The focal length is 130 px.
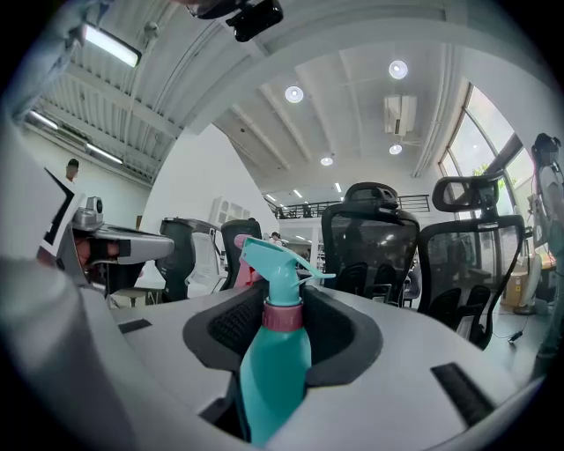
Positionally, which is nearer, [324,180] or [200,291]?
[200,291]

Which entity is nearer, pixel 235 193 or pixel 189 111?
pixel 189 111

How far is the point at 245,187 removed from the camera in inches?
147.61

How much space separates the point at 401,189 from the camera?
4.126m

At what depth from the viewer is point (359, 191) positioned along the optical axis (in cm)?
56.9

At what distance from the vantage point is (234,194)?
11.123 ft

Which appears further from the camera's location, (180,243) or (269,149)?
(269,149)

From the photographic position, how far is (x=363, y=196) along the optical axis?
0.563 metres

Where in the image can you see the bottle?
(274,353)

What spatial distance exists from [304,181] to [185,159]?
559.5 cm

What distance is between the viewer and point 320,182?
605.6 cm

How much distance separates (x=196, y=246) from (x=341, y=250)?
1.257 m

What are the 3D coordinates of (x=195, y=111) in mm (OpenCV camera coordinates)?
(-1332, -1673, 1447)

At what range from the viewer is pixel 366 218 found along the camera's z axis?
0.508m

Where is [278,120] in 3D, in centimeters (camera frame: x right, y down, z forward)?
(-21.7, -425.0, 478.2)

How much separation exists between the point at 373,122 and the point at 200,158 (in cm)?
545.6

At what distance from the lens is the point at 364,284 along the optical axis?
1.680ft

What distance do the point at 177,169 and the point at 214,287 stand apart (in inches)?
68.18
